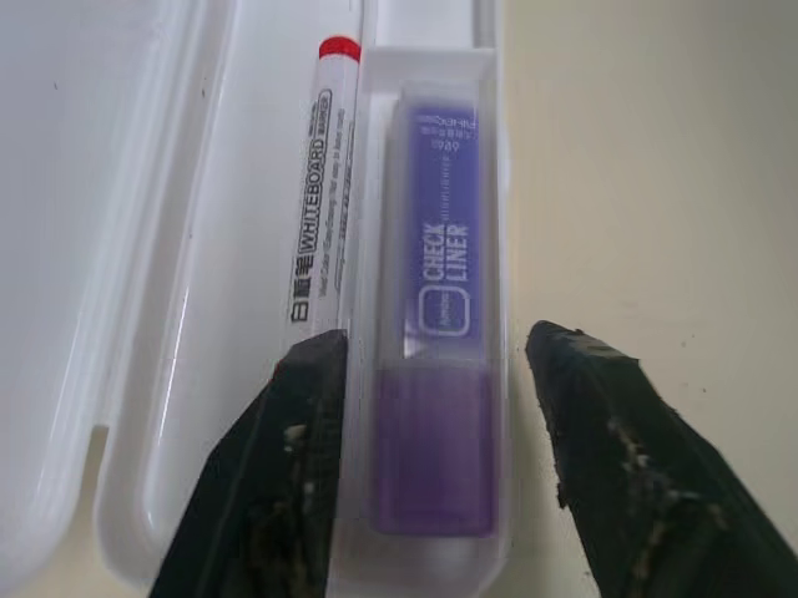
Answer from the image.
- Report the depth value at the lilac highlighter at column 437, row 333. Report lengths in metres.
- approx. 0.106 metres
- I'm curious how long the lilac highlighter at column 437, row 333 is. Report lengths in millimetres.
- approx. 104 millimetres
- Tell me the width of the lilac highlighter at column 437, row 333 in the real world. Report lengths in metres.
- approx. 0.025 metres
